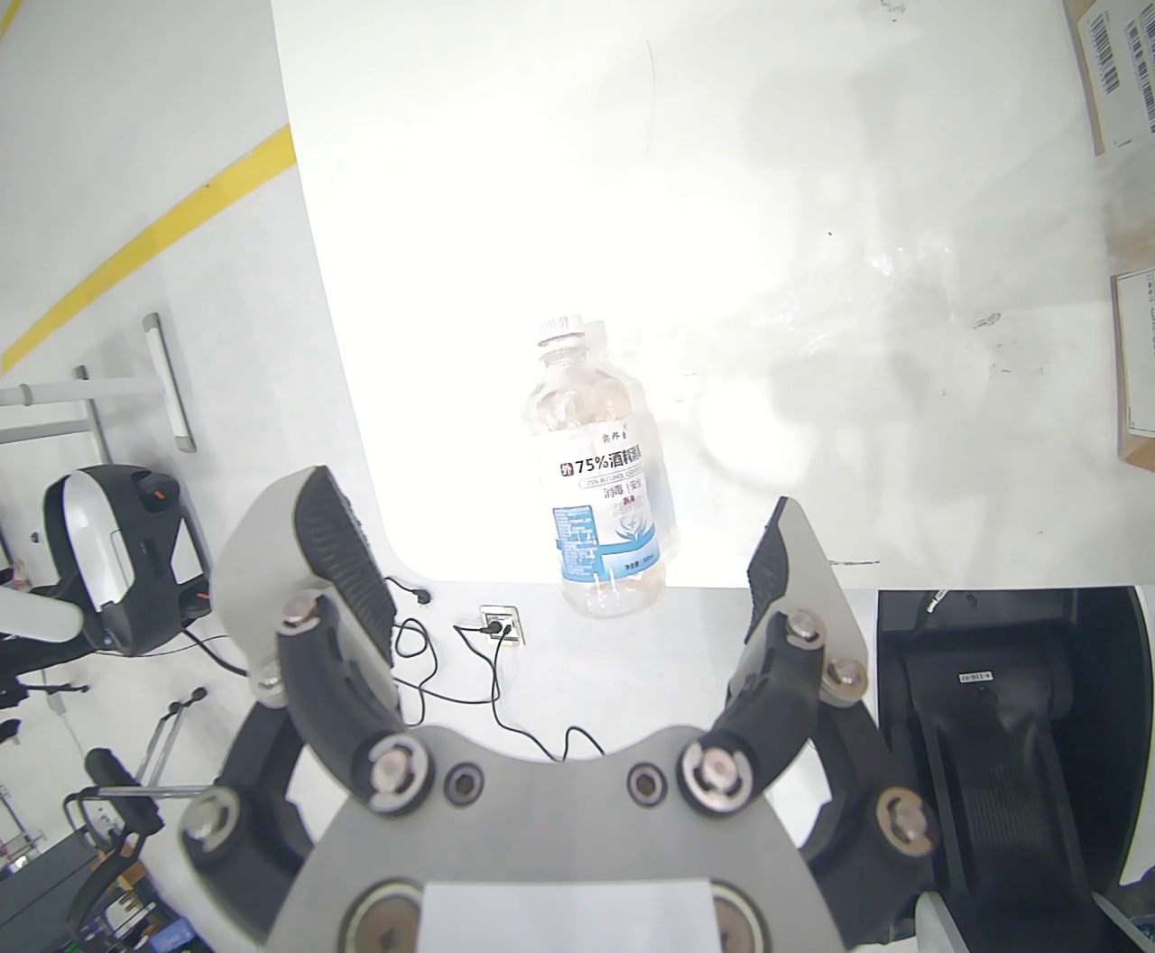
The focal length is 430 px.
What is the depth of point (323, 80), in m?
0.303
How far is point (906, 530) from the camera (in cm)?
24.2
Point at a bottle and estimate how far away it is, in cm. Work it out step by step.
Location: (579, 415)
Opposite edges: (559, 318), (623, 613)
Apparent size = √((623 − 559)² + (613 − 318)²) = 302 px
Actual size ≈ 17.5 cm
Depth = focal length × actual size / apparent size = 430 × 17.5 / 302 = 24.9 cm
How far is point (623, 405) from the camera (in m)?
0.255
